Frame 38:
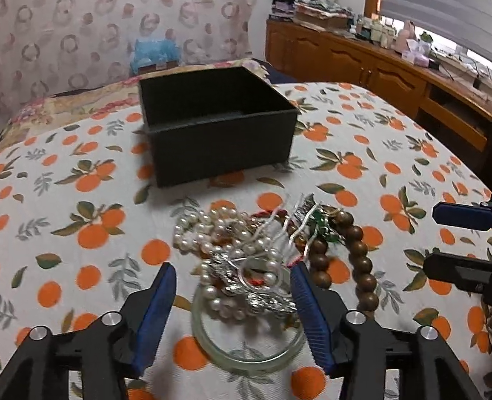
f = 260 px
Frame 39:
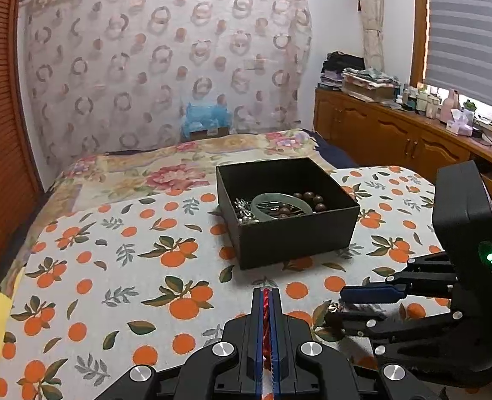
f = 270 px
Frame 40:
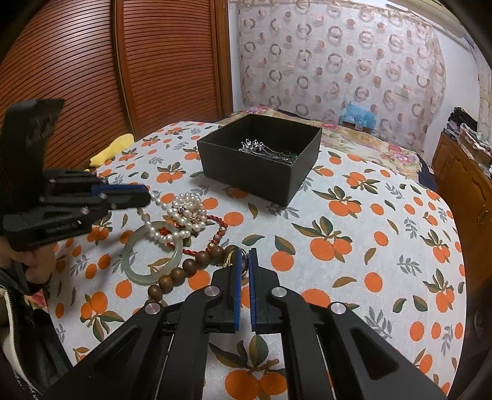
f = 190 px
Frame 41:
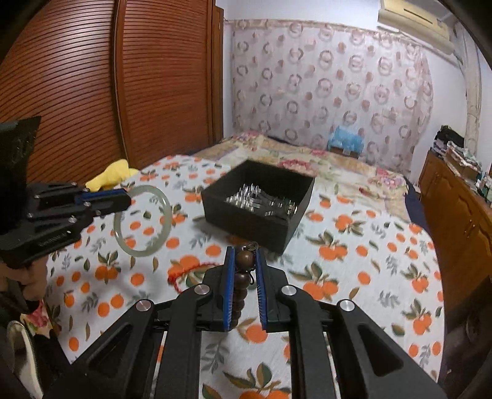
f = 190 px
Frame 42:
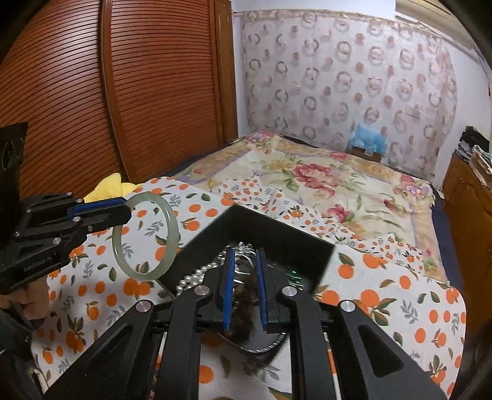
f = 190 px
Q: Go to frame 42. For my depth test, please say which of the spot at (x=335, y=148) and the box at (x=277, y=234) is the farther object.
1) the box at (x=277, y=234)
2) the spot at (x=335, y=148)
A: 2) the spot at (x=335, y=148)
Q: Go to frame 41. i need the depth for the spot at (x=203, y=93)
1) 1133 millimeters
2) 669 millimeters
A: 1) 1133 millimeters
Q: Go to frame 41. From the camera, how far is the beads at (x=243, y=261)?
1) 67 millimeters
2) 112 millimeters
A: 2) 112 millimeters
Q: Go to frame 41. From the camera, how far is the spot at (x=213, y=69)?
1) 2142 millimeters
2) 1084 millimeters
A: 2) 1084 millimeters
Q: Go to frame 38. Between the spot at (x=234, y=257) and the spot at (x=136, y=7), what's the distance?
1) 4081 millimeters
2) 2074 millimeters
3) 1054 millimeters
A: 2) 2074 millimeters
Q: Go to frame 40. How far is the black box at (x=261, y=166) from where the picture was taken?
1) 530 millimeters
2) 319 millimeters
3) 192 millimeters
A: 3) 192 millimeters
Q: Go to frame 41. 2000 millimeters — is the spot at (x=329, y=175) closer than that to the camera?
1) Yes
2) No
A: 1) Yes
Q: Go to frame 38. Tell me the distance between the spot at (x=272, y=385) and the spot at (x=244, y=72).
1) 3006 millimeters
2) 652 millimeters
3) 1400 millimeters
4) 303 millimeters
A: 4) 303 millimeters
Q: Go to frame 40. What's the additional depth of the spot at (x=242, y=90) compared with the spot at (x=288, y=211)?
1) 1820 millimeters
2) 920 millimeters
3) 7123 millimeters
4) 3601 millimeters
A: 1) 1820 millimeters
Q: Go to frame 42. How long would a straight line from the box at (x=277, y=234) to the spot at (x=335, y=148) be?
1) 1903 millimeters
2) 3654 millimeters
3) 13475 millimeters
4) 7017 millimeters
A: 1) 1903 millimeters
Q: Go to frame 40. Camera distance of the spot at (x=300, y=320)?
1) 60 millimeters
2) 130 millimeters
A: 1) 60 millimeters
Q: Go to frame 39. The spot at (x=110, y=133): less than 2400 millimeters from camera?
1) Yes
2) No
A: 1) Yes
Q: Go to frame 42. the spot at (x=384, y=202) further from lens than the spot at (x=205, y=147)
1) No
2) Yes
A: 1) No
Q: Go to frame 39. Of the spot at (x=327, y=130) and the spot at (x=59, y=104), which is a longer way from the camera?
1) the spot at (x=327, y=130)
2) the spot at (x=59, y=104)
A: 1) the spot at (x=327, y=130)
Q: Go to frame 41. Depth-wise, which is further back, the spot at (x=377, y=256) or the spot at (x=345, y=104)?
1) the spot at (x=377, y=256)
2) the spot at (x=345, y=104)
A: 2) the spot at (x=345, y=104)
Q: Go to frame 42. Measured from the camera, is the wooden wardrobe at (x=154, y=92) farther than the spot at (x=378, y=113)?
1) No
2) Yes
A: 1) No
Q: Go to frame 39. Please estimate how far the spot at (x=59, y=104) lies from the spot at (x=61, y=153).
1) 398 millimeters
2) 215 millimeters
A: 1) 398 millimeters
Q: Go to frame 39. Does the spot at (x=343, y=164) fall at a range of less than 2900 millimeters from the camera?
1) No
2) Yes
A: 2) Yes
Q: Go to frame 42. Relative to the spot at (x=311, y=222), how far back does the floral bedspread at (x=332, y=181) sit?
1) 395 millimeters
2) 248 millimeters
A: 2) 248 millimeters
